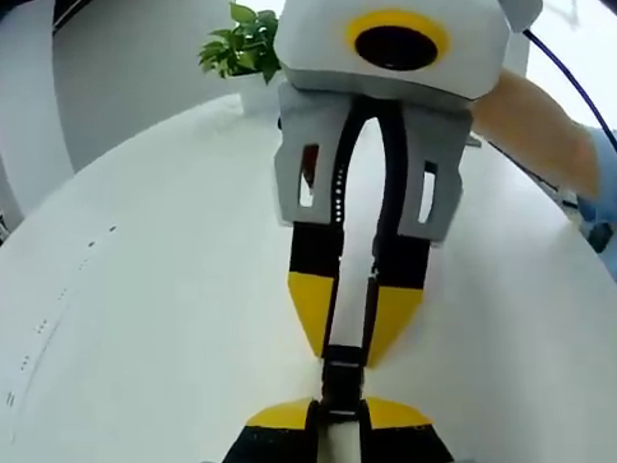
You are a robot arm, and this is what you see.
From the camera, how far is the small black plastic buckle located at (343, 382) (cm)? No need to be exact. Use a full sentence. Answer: The depth of the small black plastic buckle located at (343, 382) is 11 centimeters.
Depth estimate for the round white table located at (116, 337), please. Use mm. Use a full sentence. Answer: The round white table located at (116, 337) lies at roughly 139 millimeters from the camera.
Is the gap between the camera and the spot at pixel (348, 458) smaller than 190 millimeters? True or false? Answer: True.
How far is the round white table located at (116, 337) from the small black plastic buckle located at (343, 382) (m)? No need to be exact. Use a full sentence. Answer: The distance from the round white table located at (116, 337) to the small black plastic buckle located at (343, 382) is 0.15 meters.
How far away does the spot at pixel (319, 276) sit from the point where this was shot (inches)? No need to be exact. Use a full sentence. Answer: The depth of the spot at pixel (319, 276) is 5 inches.
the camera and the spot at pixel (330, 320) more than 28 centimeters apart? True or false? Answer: False.
